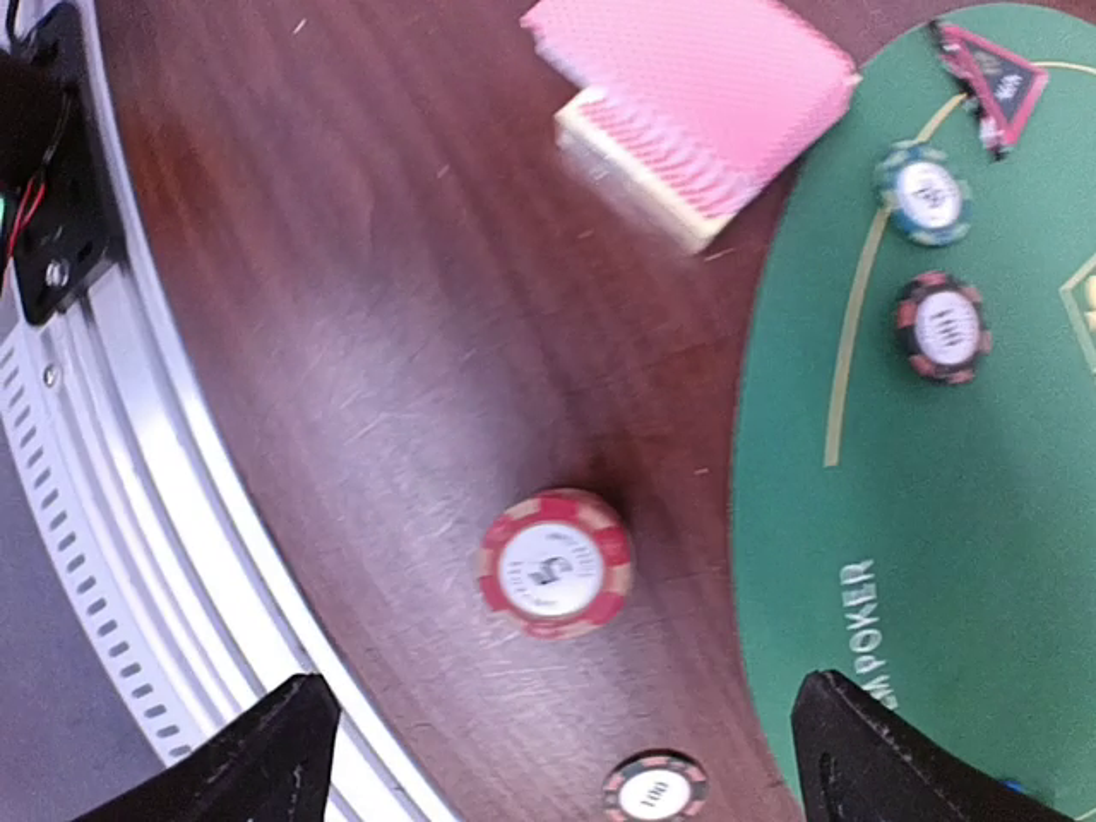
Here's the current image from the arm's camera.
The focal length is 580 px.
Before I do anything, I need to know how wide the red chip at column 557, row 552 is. around 0.042 m
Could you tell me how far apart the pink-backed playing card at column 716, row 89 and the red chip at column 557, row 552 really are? around 0.144 m
